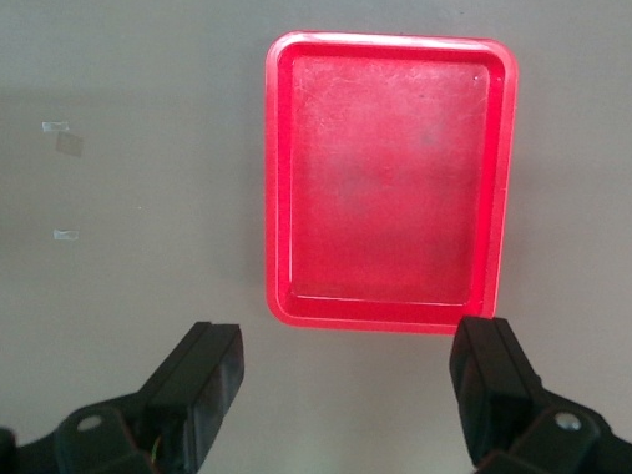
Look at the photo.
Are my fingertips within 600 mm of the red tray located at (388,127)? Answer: Yes.
